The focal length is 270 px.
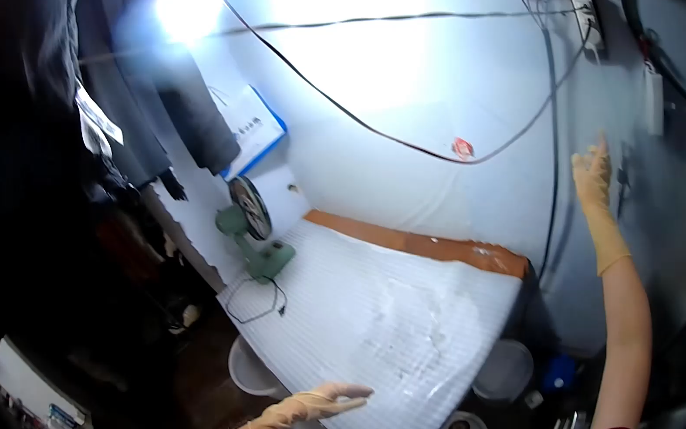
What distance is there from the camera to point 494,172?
24.93 inches

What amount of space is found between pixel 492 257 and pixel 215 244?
1238 millimetres

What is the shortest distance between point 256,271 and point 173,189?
637mm

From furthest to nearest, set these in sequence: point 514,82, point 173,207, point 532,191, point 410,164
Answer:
point 173,207, point 410,164, point 532,191, point 514,82

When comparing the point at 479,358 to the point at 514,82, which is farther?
the point at 479,358

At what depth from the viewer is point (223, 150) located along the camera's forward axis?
684 millimetres

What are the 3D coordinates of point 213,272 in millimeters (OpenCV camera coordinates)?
(-706, 326, 1325)

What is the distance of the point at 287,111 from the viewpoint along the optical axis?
119.8 centimetres

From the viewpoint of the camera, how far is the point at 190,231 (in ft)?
3.939

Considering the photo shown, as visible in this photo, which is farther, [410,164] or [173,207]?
[173,207]

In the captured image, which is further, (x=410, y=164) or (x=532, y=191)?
(x=410, y=164)

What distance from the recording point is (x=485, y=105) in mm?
531

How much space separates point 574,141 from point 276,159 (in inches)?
51.97

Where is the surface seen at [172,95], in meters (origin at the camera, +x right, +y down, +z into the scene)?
(-0.576, -0.383, 0.698)

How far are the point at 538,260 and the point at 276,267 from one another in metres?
1.130

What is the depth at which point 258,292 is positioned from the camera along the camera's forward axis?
119.8 cm

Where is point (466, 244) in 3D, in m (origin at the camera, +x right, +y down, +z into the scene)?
(0.464, 0.121, 0.934)

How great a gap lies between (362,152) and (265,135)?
487 mm

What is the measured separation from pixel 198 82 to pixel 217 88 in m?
0.618

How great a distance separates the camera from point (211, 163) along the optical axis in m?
0.741

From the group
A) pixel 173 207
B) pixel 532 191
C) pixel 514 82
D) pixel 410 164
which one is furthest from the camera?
pixel 173 207

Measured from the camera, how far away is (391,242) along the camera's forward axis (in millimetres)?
1237

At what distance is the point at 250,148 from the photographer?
1.244 meters
